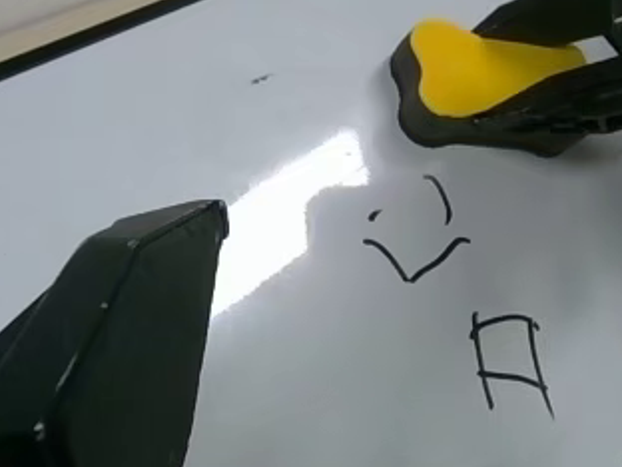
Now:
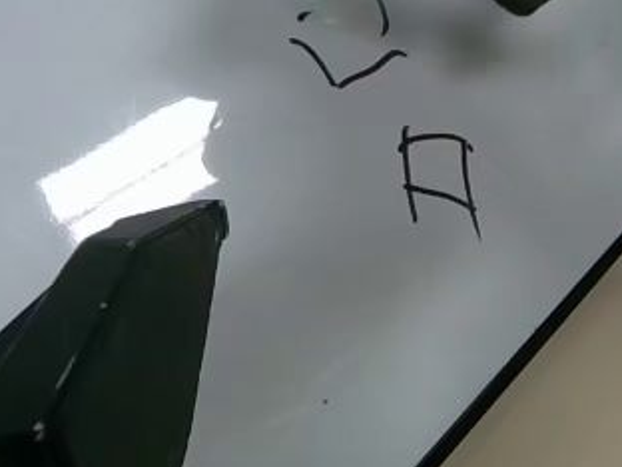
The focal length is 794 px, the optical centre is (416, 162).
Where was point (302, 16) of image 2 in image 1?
[372, 216]
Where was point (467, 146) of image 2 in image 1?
[533, 325]
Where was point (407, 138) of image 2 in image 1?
[477, 324]
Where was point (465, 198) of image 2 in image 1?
[536, 378]
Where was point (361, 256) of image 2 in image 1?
[443, 449]
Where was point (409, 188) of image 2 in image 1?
[483, 374]
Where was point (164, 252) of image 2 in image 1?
on the gripper
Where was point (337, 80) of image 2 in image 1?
[409, 275]
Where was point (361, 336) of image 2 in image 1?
out of view
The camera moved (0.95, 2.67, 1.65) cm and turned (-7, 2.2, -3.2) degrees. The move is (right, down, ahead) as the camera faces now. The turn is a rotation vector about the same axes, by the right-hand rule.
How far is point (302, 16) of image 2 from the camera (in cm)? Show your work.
Match in image 1: (372, 216)
Lens distortion: small
Without the rotation = (372, 216) rotated by (7, -2.2, 3.2) degrees = (341, 116)
Shift in y = 116 - 16 = 100 px
Pixels from centre = 116 - 162 = -46 px
Depth = (focal length * move down - pixels from centre * move ahead) / shift = (794 * 2.67 - (-46) * 1.65) / 100 = (2119.98 - (-75.9)) / 100 = 2195.88 / 100 = 22.0 cm
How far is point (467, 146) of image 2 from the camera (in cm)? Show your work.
Match in image 1: (533, 325)
Lens distortion: small
Without the rotation = (533, 325) rotated by (7, -2.2, 3.2) degrees = (494, 231)
Shift in y = 231 - 146 = 85 px
Pixels from centre = 231 - 162 = 69 px
Depth = (focal length * move down - pixels from centre * move ahead) / shift = (794 * 2.67 - 69 * 1.65) / 85 = (2119.98 - 113.85) / 85 = 2006.13 / 85 = 23.6 cm
